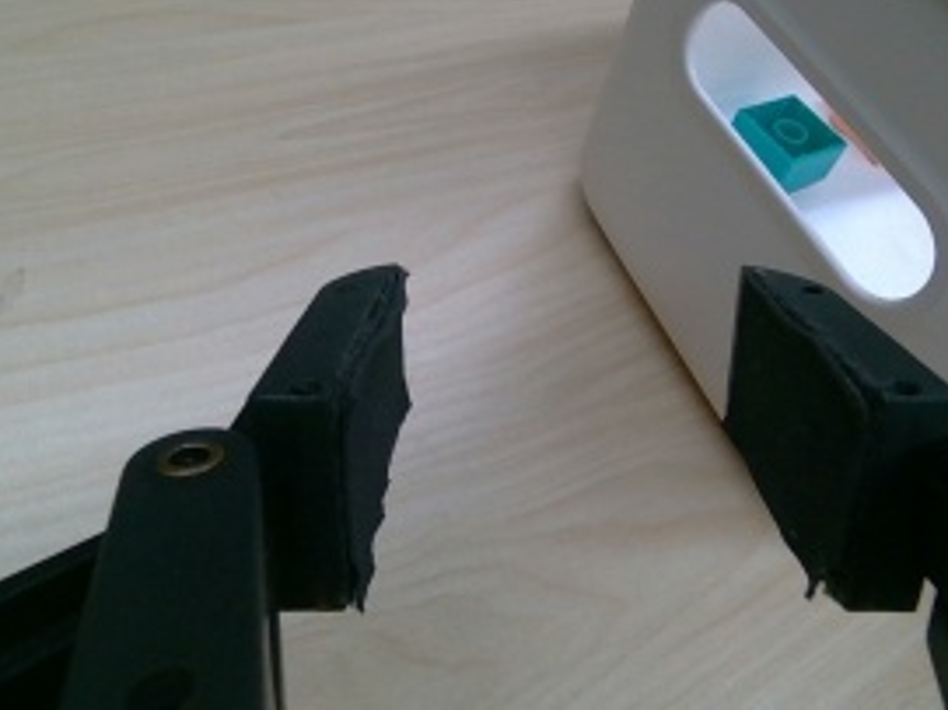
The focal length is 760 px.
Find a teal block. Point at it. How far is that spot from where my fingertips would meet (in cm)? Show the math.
Where the fingertips would meet: pixel (571, 340), depth: about 11.4 cm
Teal block: pixel (799, 145), depth: about 29.7 cm
Forward = object depth - fingertip depth = 29.7 - 11.4 = 18.3 cm
Right of the fingertips: about 10.5 cm
Down from the fingertips: about -6.4 cm
Distance = sqrt(forward^2 + right^2 + down^2) = sqrt(18.3^2 + 10.5^2 + (-6.4)^2) = 22.0 cm
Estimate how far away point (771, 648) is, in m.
0.211
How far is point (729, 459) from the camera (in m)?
0.241
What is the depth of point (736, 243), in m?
0.203
